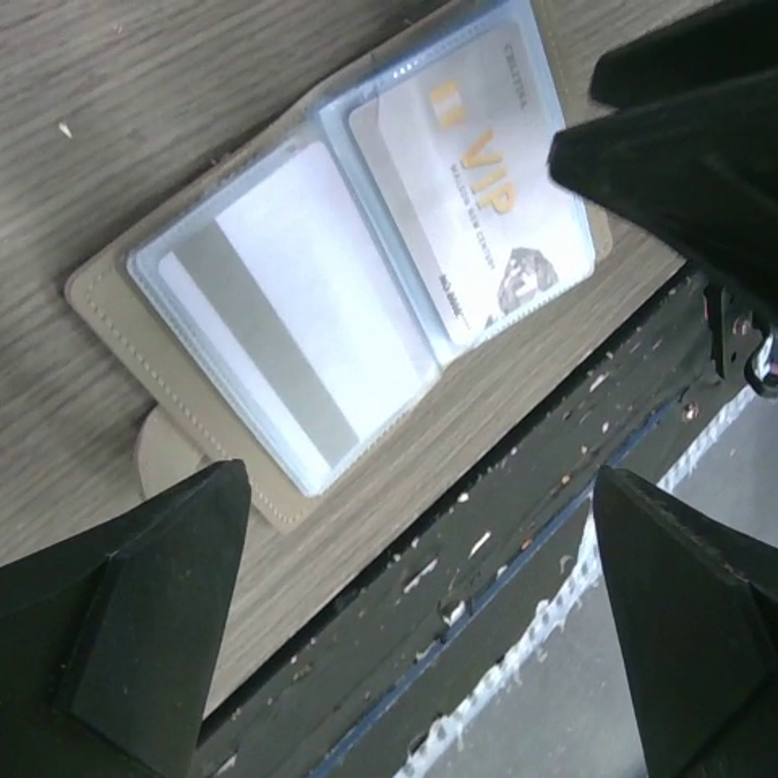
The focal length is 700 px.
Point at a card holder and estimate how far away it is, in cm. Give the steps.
Location: (367, 243)
Opposite edges: (169, 413), (557, 81)
Size in pixels = sqrt((557 - 169)**2 + (413 - 81)**2) = 511 px
Real size ~ 14.5 cm
Depth = focal length * real size / size in pixels = 700 * 14.5 / 511 = 19.9 cm
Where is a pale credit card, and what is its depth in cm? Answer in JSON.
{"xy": [453, 133], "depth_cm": 19.7}
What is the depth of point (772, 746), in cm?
7.4
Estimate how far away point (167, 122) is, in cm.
16.4
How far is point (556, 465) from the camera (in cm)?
32.4
